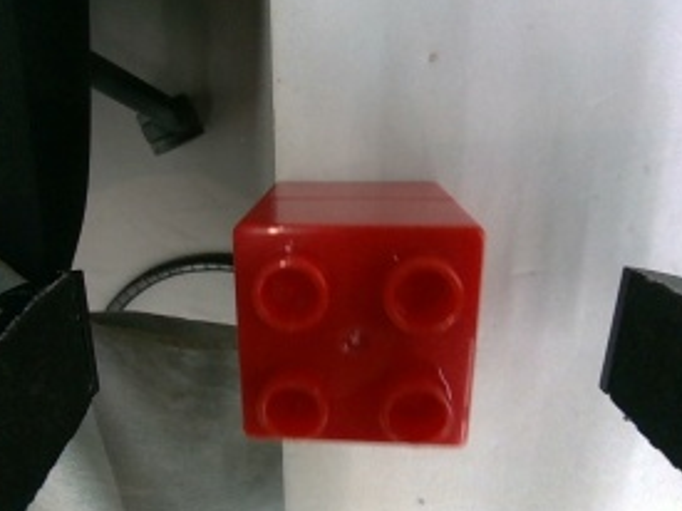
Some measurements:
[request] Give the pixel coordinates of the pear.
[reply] No pear in view
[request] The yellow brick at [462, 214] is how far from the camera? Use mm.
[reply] Not visible
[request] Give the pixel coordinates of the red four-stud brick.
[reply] [358, 311]
